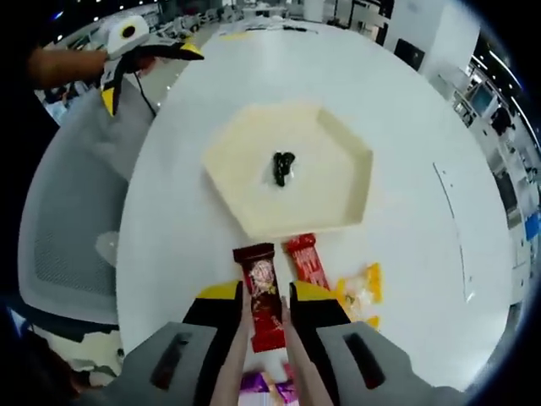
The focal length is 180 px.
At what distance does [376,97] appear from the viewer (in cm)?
32.8

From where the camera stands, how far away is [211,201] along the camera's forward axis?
0.712 feet

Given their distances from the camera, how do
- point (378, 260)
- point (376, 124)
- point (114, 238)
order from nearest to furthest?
1. point (378, 260)
2. point (376, 124)
3. point (114, 238)

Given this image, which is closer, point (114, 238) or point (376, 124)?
point (376, 124)

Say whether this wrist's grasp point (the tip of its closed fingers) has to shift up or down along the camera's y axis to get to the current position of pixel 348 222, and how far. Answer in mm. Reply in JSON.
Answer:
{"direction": "up", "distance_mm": 36}

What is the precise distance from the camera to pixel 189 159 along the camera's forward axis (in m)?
0.246

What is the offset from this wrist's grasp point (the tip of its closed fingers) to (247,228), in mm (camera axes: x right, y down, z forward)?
(-31, -32, 45)

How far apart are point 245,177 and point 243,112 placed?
10.4 cm

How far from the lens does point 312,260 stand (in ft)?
0.577

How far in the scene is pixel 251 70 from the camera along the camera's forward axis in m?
0.366

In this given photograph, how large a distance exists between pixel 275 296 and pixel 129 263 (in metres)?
0.201

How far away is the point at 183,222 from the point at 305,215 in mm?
149

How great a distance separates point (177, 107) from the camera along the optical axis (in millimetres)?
308

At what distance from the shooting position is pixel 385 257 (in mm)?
183

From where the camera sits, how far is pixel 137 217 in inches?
8.24

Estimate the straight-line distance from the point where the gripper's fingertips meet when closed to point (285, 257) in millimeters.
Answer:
61

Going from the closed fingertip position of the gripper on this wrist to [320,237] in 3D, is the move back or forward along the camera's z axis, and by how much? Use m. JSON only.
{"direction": "forward", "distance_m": 0.069}

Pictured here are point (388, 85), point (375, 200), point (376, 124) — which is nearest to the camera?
point (375, 200)

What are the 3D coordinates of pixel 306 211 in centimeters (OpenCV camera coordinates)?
(4.5, 0.8, 20.4)

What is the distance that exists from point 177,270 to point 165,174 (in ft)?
0.467

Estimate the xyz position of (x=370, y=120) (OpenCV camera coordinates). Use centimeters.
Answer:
(20.5, -16.6, 28.5)

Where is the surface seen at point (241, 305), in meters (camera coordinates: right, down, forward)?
(-0.013, 0.053, 0.082)

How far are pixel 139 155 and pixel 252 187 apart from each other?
0.748 ft

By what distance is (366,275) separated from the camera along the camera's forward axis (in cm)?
17.0

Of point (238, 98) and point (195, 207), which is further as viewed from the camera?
point (238, 98)

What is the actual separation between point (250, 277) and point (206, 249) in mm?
74

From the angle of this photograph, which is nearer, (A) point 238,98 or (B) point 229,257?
(B) point 229,257
